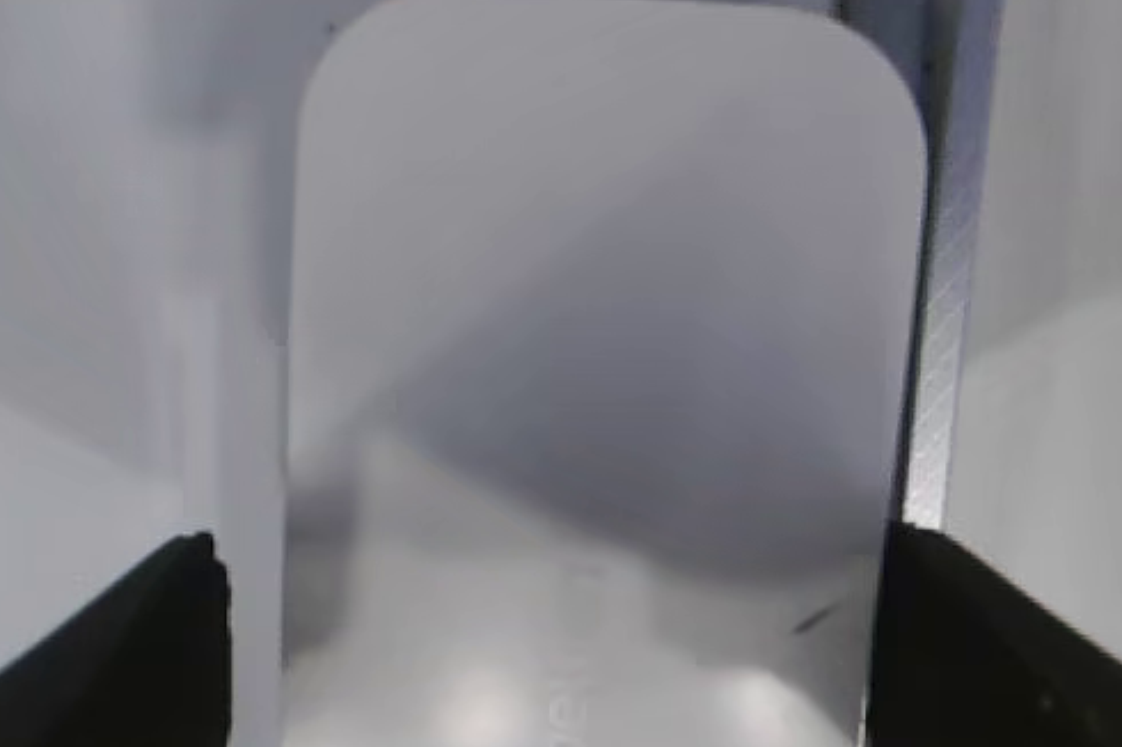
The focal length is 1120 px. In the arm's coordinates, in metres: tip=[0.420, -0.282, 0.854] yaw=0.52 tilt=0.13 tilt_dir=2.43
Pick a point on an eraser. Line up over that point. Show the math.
Eraser: pixel (596, 454)
Where the gripper would land: (544, 601)
Error right in the image ≈ 0.005 m
Error up in the image ≈ 0.018 m
Image right, in the arm's axes = (cos(yaw), sin(yaw)) = (cos(0.52), sin(0.52)) = (0.868, 0.497)
Image up, in the arm's axes = (-sin(yaw), cos(yaw)) = (-0.497, 0.868)
Move = error right × image right + error up × image up = 0.005 × (0.868, 0.497) + 0.018 × (-0.497, 0.868) = (-0.005, 0.018) m
New position = tip + move = (0.420, -0.282) + (-0.005, 0.018) = (0.415, -0.264) m
Distance to move = √((-0.005)² + 0.018²) = 0.019 m
Lined up before moving (within 0.02 m)? 0.019 < 0.02, so yes
